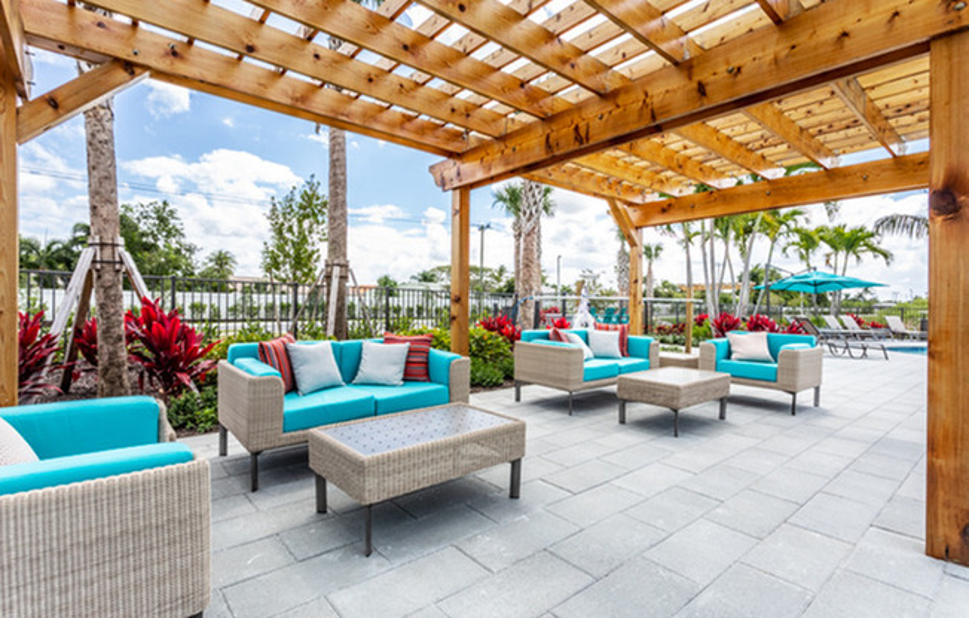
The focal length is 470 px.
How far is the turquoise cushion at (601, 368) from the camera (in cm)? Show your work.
Edges: (583, 371), (619, 368)
Physical span: about 36.3 cm
Span in the image = sqrt((619 - 583)^2 + (371 - 368)^2) = 36 px
Depth = focal length * physical span / span in the image = 470 * 36.3 / 36 = 473.9 cm
